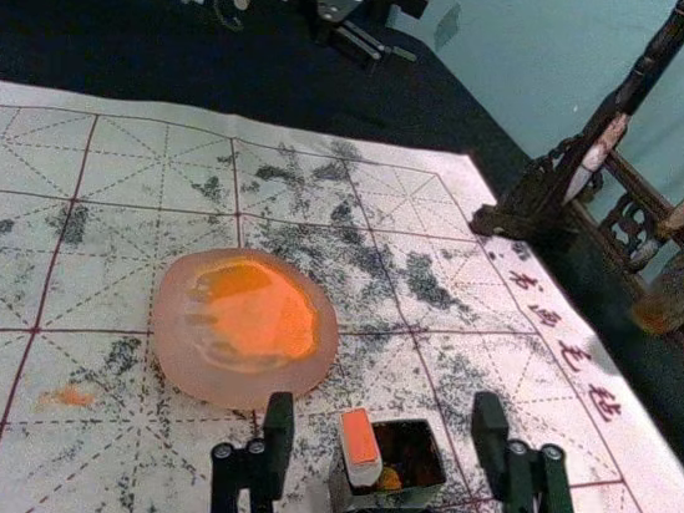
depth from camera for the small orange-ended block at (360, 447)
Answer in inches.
6.1 in.

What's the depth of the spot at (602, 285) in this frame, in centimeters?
40.5 cm.

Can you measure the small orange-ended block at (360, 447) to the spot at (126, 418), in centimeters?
11.5 cm.

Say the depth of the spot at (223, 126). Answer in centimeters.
41.5 cm.

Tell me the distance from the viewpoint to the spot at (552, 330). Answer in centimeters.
34.0 cm.

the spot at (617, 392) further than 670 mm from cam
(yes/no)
No.

